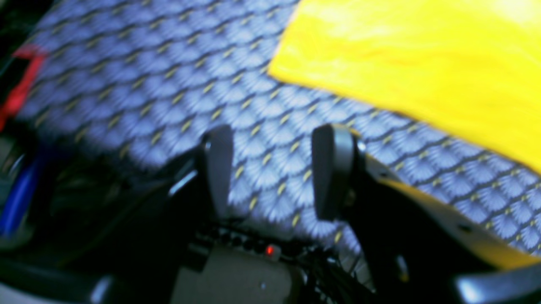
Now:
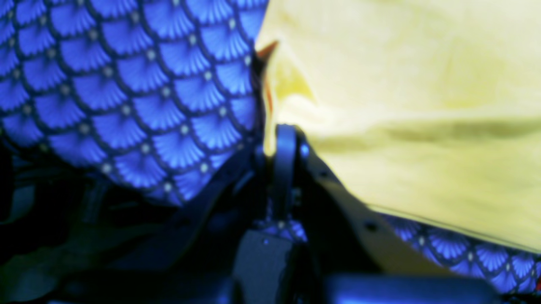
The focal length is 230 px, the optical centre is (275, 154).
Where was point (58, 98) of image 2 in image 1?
[137, 117]
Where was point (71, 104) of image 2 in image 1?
[145, 122]
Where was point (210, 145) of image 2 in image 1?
[243, 156]
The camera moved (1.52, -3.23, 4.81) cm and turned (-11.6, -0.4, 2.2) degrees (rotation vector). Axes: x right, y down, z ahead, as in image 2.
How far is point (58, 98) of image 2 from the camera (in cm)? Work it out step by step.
Match in image 1: (137, 117)
Lens distortion: small
Without the rotation = (137, 117) rotated by (11.6, 0.4, -2.2) degrees = (130, 73)
Parallax in x = 130 − 58 = 72 px
Pixels from centre = 130 − 275 = -145 px
Depth = (focal length × move right − pixels from centre × move ahead) / parallax = (230 × 1.52 − (-145) × 4.81) / 72 = (349.6 − (-697.45)) / 72 = 1047.05 / 72 = 14.5 cm
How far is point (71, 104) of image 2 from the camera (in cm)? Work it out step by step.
Match in image 1: (145, 122)
Lens distortion: small
Without the rotation = (145, 122) rotated by (11.6, 0.4, -2.2) degrees = (139, 78)
Parallax in x = 139 − 71 = 68 px
Pixels from centre = 139 − 275 = -136 px
Depth = (focal length × move right − pixels from centre × move ahead) / parallax = (230 × 1.52 − (-136) × 4.81) / 68 = (349.6 − (-654.16)) / 68 = 1003.76 / 68 = 14.8 cm
